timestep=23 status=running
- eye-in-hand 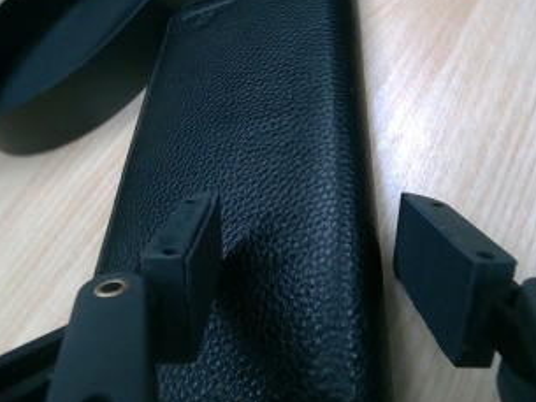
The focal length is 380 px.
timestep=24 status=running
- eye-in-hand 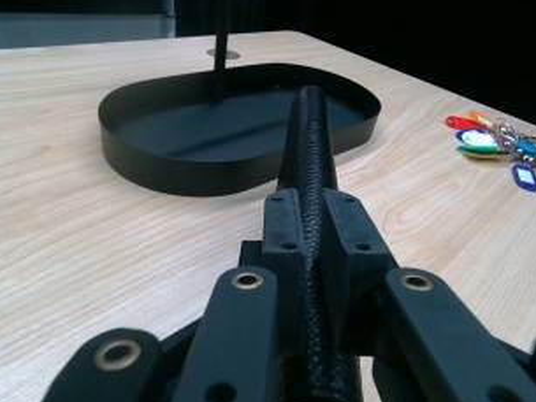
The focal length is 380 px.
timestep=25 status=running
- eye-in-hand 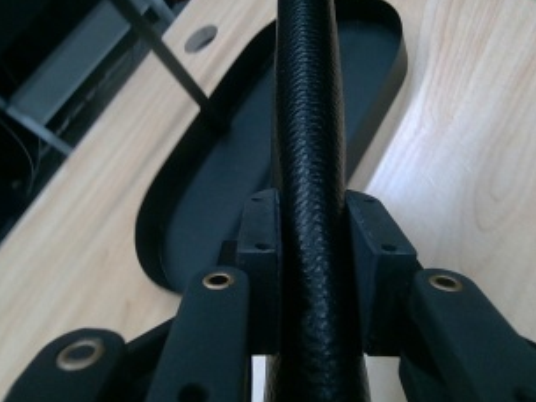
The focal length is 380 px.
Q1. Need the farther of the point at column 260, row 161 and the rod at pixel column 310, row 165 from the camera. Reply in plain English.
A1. The farther one is the point at column 260, row 161.

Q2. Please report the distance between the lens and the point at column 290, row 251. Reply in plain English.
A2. That's 9.4 centimeters.

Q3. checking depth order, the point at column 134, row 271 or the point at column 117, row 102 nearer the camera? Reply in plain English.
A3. The nearer one is the point at column 134, row 271.

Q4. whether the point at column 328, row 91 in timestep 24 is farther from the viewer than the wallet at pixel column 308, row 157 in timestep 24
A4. yes

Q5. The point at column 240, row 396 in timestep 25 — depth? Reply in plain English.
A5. Depth: 4.8 centimeters.

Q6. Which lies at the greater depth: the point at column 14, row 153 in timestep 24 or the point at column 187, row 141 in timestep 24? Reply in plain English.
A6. I'd go with the point at column 187, row 141 in timestep 24.

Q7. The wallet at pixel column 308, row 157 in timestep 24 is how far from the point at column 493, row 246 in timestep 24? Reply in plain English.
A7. Approximately 19.4 centimeters.

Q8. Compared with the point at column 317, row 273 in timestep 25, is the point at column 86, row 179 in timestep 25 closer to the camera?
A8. no

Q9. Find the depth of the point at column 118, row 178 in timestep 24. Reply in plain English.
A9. I'd estimate 28.0 centimeters.

